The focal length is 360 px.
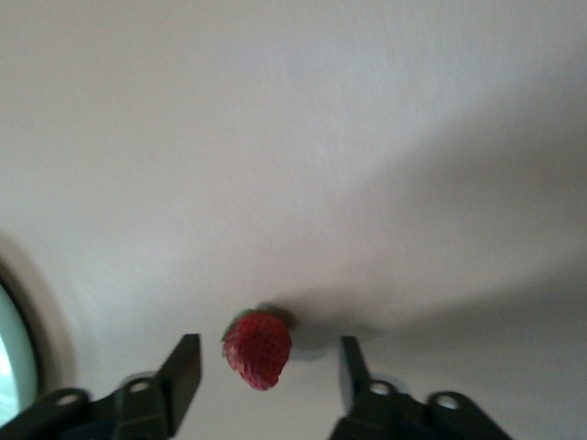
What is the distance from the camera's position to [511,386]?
13.9cm

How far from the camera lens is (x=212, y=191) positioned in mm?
186

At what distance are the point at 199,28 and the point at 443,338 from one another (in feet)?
0.579

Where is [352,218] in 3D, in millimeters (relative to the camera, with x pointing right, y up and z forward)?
(25, 1, 154)

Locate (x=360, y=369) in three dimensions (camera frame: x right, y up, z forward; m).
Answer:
(0.024, -0.053, 0.126)

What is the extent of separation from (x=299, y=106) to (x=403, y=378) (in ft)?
0.422

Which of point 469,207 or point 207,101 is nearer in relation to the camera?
point 469,207

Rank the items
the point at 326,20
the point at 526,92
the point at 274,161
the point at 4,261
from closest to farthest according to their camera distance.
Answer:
1. the point at 526,92
2. the point at 326,20
3. the point at 274,161
4. the point at 4,261

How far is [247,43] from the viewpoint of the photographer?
159mm

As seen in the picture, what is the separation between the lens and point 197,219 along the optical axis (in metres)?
0.195

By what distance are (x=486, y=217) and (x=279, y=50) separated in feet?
0.350

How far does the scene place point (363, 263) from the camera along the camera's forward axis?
15.6cm

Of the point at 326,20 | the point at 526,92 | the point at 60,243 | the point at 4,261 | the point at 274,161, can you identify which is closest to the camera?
the point at 526,92

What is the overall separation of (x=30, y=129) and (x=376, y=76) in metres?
0.242

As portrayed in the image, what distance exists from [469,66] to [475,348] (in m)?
0.107

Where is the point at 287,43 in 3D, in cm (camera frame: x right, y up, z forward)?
(-0.3, 7.4, 15.0)

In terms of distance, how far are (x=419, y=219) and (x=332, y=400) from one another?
105mm

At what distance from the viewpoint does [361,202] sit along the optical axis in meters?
0.151

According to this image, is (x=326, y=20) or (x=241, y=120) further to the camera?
(x=241, y=120)

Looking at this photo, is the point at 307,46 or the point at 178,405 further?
the point at 307,46

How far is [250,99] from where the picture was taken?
16.4 centimetres

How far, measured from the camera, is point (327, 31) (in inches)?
5.57

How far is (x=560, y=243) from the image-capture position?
0.397 feet
